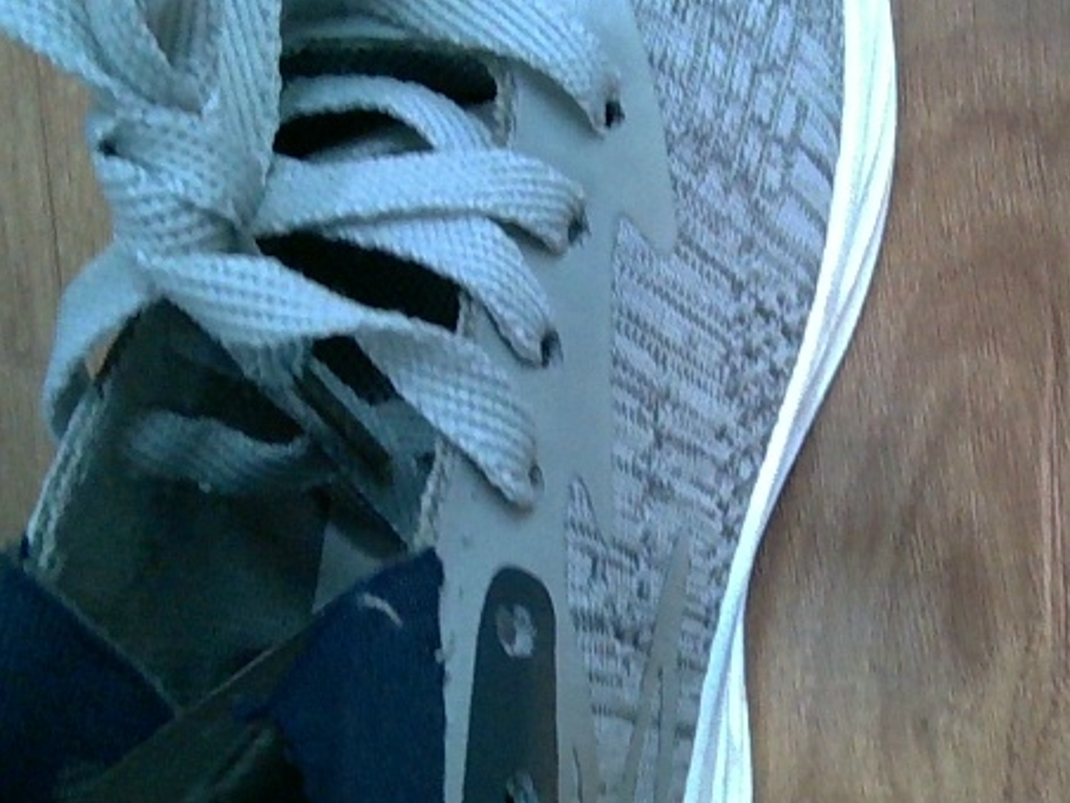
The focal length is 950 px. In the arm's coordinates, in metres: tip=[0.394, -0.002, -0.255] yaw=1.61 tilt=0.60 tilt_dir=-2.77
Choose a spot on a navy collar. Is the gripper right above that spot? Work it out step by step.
Navy collar: pixel (365, 740)
Where the gripper would land: (800, 562)
Gap right in the image ≈ -0.022 m
Gap up in the image ≈ -0.003 m
Image right, in the arm's axes = (cos(yaw), sin(yaw)) = (cos(1.61), sin(1.61)) = (-0.039, 0.999)
Image up, in the arm's axes = (-sin(yaw), cos(yaw)) = (-0.999, -0.039)
Move = gap right * image right + gap up * image up = -0.022 * (-0.039, 0.999) + (-0.003) * (-0.999, -0.039) = (0.004, -0.022) m
Goal = tip + move = (0.394, -0.002) + (0.004, -0.022) = (0.398, -0.024) m
Distance to move = sqrt(0.004^2 + (-0.022)^2) = 0.022 m
Lined up (within 0.02 m)? 0.022 >= 0.02, so no
